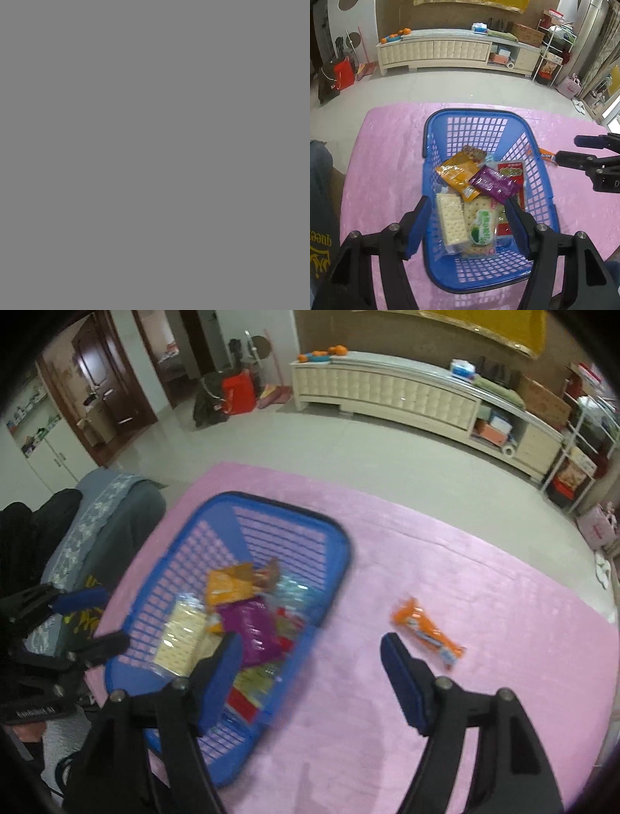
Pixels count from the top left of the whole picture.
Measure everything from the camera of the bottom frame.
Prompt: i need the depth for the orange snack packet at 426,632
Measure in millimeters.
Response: Approximately 261 mm.

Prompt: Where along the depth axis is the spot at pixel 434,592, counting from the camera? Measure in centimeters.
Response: 30.1 cm, roughly.

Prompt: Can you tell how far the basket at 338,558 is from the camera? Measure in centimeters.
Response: About 19.6 cm from the camera.

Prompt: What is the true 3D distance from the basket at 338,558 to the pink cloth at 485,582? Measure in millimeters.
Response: Just about 266 mm.

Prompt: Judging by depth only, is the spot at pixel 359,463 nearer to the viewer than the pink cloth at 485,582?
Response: no

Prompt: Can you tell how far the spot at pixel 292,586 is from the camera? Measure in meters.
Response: 0.284 m or so.

